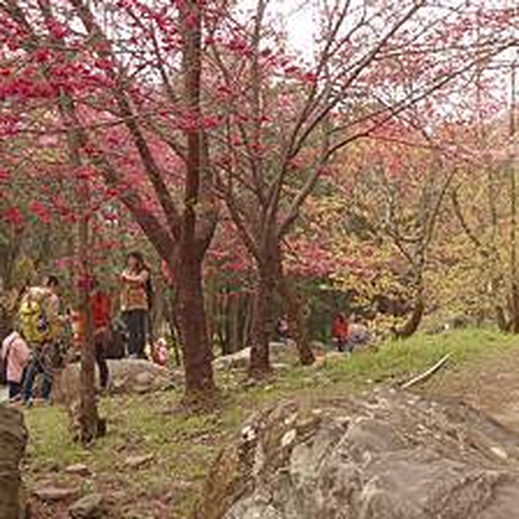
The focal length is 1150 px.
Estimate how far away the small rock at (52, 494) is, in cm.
856.2
